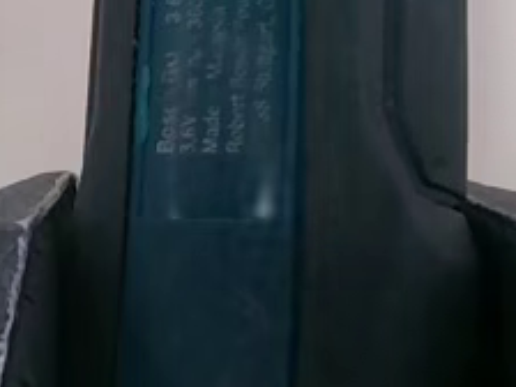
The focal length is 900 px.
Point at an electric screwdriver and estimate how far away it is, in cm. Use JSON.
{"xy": [275, 312], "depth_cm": 6.8}
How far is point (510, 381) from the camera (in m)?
0.07
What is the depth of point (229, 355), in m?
0.07
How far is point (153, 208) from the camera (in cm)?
7.2
